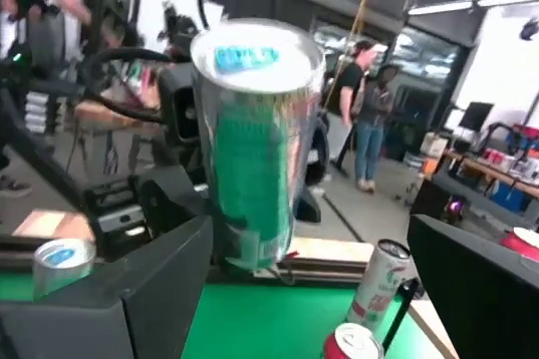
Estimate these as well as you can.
The remaining forward travel before the fingers are even with the red can at pixel (x=352, y=343) is 16.2 cm.
The remaining forward travel before the fingers are even with the silver can at pixel (x=259, y=58) is 4.2 cm.
In the photo, the red can at pixel (x=352, y=343) is found to the right of the gripper.
Depth aside, aligning with the silver can at pixel (x=259, y=58) needs a move of 2.2 cm to the left and 5.4 cm up.
